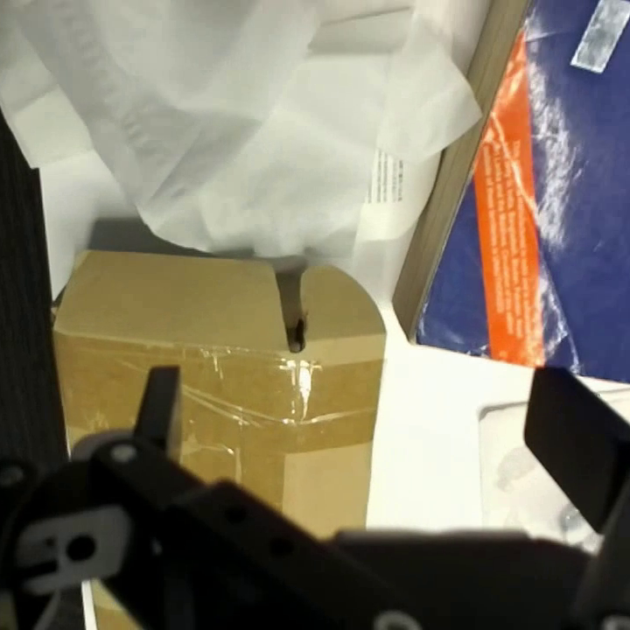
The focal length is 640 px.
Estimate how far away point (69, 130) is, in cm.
29.6
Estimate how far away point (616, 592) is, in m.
0.07
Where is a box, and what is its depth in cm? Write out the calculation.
Position in the image: (227, 394)
Endpoints: (57, 372), (376, 407)
Apparent span = sqrt((376 - 57)^2 + (407 - 372)^2) = 321 px
True span: about 15.6 cm
Depth = focal length * true span / apparent span = 640 * 15.6 / 321 = 31.1 cm
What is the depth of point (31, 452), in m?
1.46
